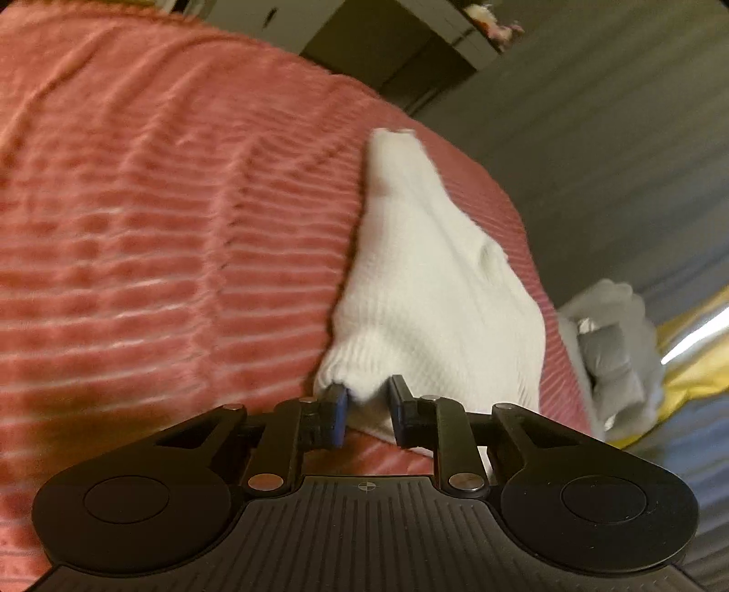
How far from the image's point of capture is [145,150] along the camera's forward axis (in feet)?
0.48

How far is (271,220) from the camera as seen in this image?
0.649 feet

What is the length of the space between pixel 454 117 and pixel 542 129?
0.43 meters

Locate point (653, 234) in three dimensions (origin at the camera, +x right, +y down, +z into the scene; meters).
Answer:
(1.002, -0.226, 0.852)

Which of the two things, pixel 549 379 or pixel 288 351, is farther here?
pixel 549 379

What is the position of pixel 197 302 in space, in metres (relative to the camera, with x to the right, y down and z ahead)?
(-0.077, 0.001, 0.141)

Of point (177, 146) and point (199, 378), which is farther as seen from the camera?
point (177, 146)

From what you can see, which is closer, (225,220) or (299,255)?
(225,220)

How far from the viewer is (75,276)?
103 mm

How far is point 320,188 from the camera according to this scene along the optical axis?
0.24 m

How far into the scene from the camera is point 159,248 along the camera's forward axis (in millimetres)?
138

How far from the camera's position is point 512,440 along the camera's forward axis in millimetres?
74

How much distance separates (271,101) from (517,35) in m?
1.57

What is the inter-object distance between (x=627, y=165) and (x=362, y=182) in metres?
1.17

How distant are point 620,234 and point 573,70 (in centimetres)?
69.8

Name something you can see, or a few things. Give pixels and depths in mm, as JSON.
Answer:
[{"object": "pink ribbed bedspread", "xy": [160, 219], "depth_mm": 143}, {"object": "grey curtain", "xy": [615, 137], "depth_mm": 884}]

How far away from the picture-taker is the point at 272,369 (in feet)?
0.52

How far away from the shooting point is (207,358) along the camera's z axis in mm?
135
